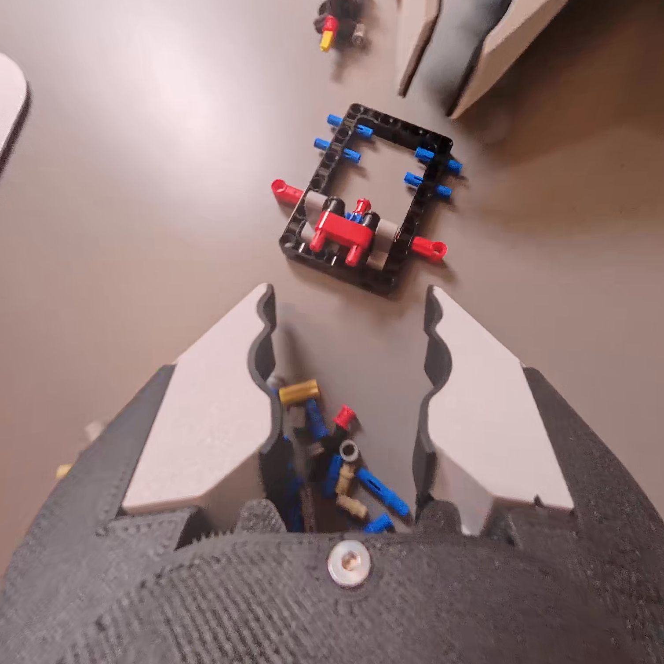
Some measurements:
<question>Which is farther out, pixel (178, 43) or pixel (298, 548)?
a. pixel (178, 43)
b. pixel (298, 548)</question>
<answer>a</answer>
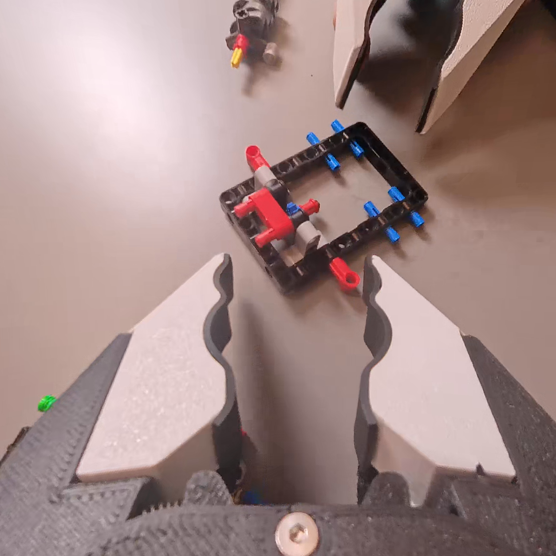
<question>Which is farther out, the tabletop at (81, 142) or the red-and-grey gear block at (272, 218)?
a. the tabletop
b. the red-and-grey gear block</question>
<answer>a</answer>
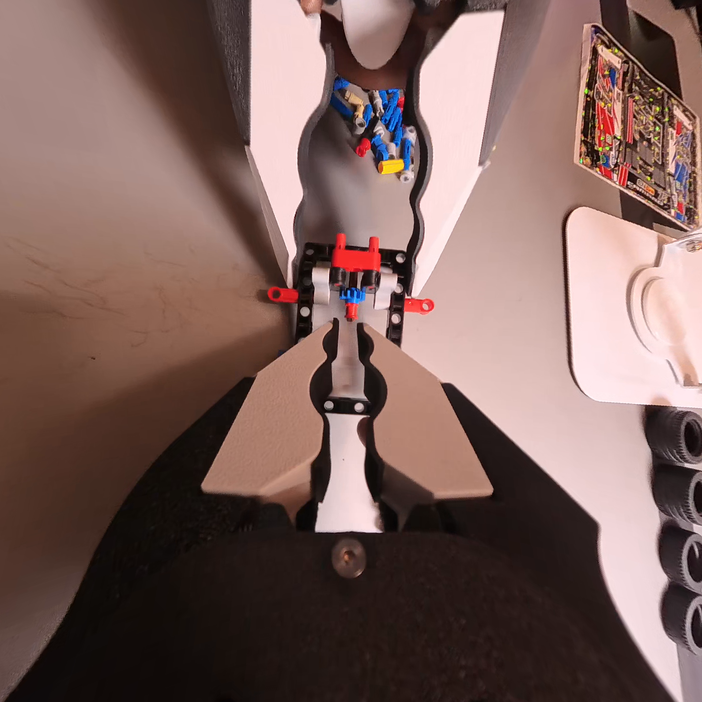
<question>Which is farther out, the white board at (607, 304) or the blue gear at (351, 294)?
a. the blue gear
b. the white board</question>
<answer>b</answer>
